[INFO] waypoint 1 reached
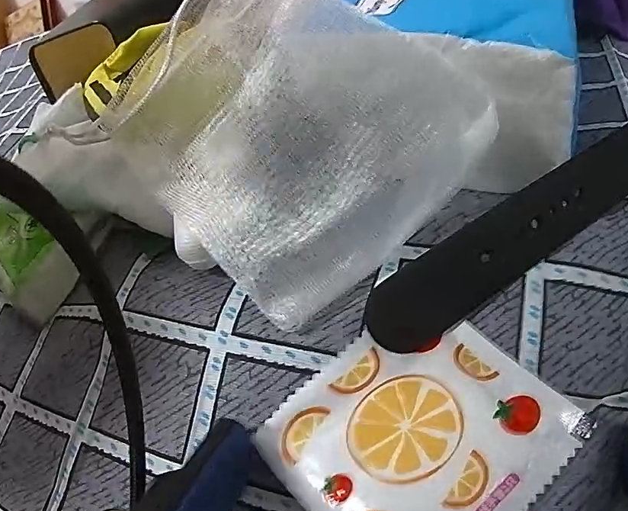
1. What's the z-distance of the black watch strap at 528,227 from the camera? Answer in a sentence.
The camera is 12.6 cm from the black watch strap at 528,227.
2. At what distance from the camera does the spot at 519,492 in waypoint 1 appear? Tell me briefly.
8.5 cm, roughly.
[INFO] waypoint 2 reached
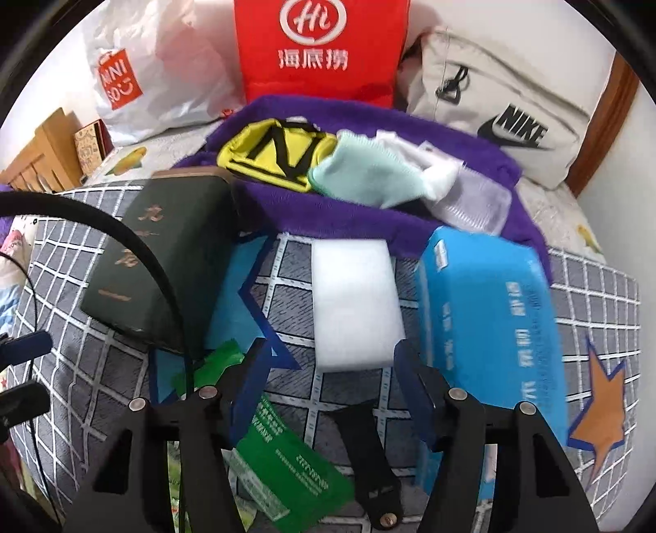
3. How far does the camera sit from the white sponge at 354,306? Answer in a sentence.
It's about 13.6 cm away.
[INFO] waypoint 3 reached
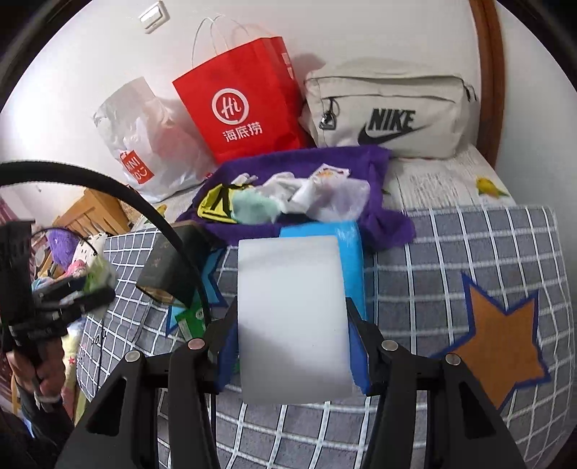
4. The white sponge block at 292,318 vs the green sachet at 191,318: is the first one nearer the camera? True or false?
true
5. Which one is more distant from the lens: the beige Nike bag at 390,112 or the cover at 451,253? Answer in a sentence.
That's the beige Nike bag.
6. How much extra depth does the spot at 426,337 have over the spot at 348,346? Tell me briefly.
Close to 8.9 cm.
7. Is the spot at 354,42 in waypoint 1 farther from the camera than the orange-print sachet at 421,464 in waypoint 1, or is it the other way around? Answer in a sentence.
The spot at 354,42 in waypoint 1, it's more distant.
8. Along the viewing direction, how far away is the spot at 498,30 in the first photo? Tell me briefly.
Depth: 11.3 cm.
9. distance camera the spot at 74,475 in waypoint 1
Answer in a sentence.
It's about 11.8 cm away.
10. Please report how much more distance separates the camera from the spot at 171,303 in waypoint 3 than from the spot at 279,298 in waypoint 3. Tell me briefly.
19.5 cm.
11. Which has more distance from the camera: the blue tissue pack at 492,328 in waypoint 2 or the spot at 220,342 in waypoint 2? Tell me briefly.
The spot at 220,342 in waypoint 2, by depth.
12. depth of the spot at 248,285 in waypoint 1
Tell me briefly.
Somewhere near 13.4 cm.
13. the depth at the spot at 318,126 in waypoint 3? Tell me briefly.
38.0 cm, roughly.
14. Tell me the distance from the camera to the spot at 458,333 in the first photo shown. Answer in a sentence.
The spot at 458,333 in the first photo shown sits about 11.8 cm away.
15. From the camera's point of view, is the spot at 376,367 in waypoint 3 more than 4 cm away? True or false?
true
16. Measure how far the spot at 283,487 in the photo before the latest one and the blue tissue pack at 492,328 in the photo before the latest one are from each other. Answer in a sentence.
That's roughly 14.5 cm.
